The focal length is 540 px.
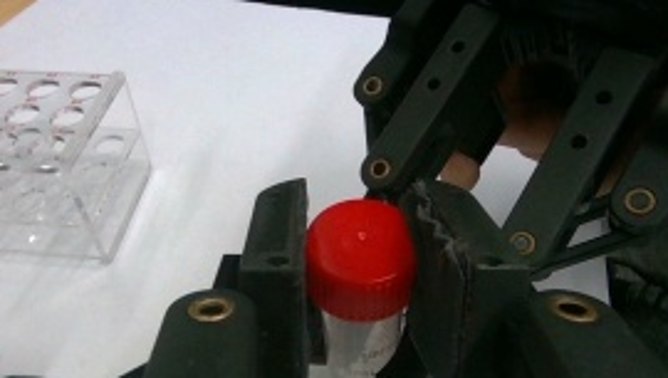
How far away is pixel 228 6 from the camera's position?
50.3cm

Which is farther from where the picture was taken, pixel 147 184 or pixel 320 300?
pixel 147 184

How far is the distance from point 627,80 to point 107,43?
44.0 cm

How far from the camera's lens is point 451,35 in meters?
0.133

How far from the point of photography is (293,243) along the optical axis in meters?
0.083

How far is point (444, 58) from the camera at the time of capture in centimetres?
13.2

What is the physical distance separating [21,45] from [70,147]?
0.886 feet

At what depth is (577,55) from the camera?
0.432ft

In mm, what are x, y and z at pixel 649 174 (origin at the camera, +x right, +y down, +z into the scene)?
(60, -3, 105)

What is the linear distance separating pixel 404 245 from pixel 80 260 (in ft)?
0.819

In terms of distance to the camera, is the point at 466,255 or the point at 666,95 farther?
the point at 666,95

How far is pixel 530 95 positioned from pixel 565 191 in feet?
0.209

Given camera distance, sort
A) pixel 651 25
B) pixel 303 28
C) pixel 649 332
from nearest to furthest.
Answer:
pixel 651 25, pixel 649 332, pixel 303 28

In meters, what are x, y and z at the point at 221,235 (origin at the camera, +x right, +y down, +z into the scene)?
(-0.065, 0.027, 0.305)

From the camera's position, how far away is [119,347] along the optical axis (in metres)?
0.252

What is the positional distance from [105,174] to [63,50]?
215 mm

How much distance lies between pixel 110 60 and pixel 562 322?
0.441 m

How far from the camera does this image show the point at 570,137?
0.113 metres

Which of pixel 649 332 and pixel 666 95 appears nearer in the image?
pixel 666 95

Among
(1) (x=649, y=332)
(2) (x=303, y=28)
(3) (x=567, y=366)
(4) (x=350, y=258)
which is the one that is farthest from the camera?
(2) (x=303, y=28)

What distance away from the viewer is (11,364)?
9.58 inches

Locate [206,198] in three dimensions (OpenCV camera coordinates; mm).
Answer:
(-79, 6, 326)

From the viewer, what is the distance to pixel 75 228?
30.0 centimetres
